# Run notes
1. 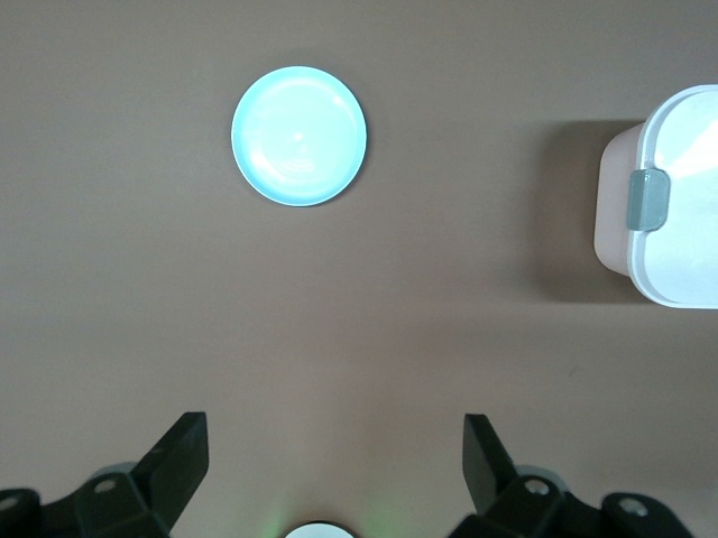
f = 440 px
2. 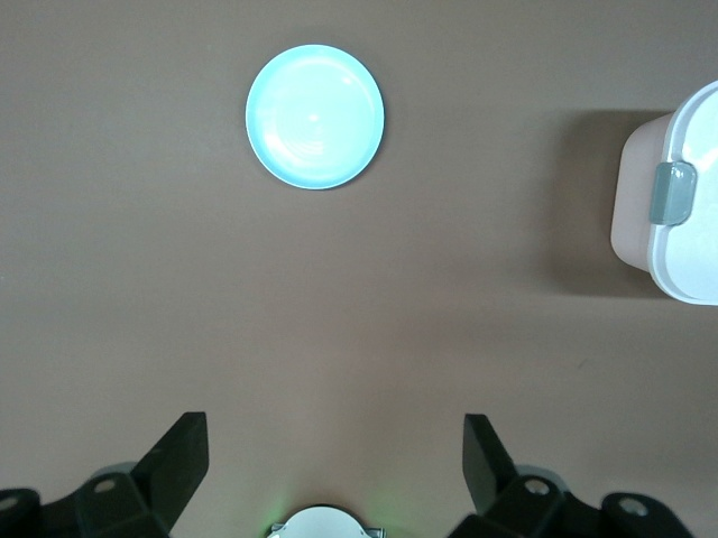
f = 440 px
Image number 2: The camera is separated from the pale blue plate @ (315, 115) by 59 cm.
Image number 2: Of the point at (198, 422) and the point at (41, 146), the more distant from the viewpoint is the point at (41, 146).
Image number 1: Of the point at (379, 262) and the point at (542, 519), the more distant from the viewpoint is the point at (379, 262).
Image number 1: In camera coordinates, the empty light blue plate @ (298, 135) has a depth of 60 cm.
